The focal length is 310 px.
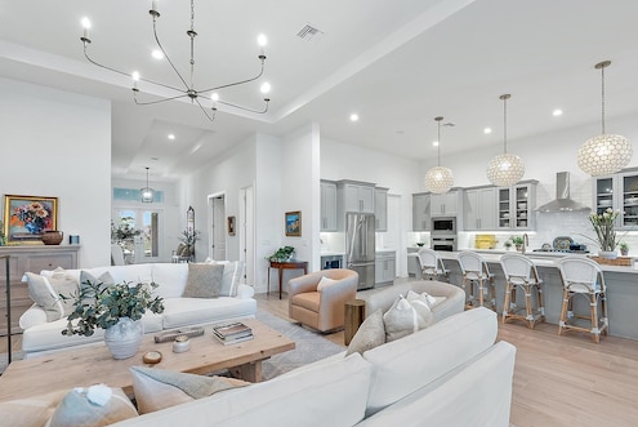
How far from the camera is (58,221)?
469cm

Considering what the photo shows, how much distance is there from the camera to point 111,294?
2.09 m

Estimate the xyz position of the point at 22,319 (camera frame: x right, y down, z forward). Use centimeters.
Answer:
(-259, 94, 282)

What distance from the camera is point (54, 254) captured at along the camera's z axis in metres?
4.26

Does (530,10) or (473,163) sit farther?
(473,163)

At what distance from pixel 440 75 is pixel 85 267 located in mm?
5664

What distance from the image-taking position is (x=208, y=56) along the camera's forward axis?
418 centimetres

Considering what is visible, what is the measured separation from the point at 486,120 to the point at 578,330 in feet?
12.5

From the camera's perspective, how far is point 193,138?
784 cm

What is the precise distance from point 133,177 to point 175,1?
31.7 feet

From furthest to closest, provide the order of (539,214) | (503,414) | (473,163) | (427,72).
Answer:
(473,163) → (539,214) → (427,72) → (503,414)

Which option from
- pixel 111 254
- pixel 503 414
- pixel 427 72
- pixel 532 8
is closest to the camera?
pixel 503 414

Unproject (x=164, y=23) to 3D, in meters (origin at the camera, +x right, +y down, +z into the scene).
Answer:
(-1.64, -2.01, 3.63)

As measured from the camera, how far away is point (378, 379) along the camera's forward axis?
3.40ft

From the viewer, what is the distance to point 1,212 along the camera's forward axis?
4376mm

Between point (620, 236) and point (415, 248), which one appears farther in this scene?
point (415, 248)

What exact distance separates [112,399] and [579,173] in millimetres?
7587

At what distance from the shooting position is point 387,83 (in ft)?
14.5

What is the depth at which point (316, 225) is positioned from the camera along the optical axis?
580 centimetres

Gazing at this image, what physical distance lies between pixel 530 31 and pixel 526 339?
3.38 m

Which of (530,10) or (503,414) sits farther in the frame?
(530,10)

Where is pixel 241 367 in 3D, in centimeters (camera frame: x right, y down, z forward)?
(-62, 126, 251)

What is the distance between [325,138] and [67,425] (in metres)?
6.72
